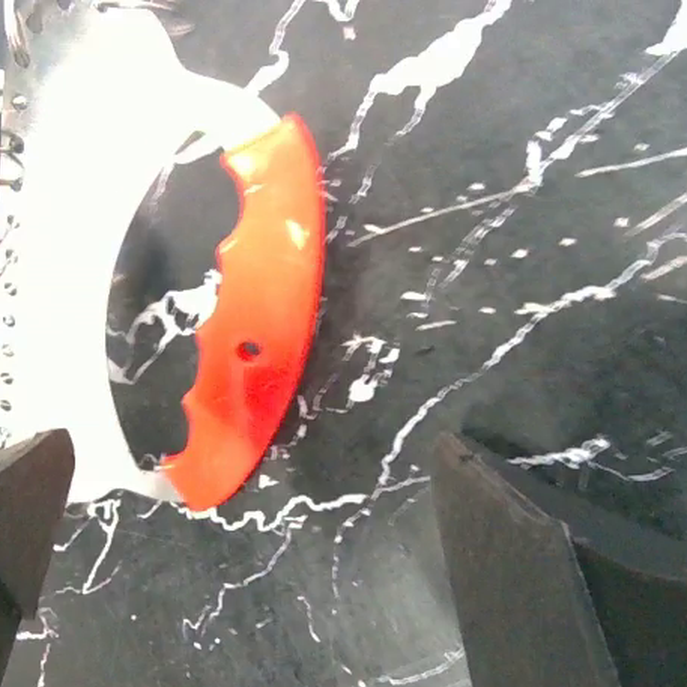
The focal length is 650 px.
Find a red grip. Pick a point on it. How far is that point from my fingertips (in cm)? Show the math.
Where the fingertips would meet: at (246, 444), depth ≈ 14.9 cm
Red grip: at (254, 334), depth ≈ 17.1 cm
Forward = object depth - fingertip depth = 17.1 - 14.9 = 2.2 cm
Right of the fingertips ≈ 0.1 cm
Down from the fingertips ≈ -2.6 cm
Distance = √(forward² + right² + down²) = √(2.2² + 0.1² + (-2.6)²) = 3.4 cm
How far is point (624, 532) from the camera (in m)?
0.086
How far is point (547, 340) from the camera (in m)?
0.148
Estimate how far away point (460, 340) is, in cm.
15.9
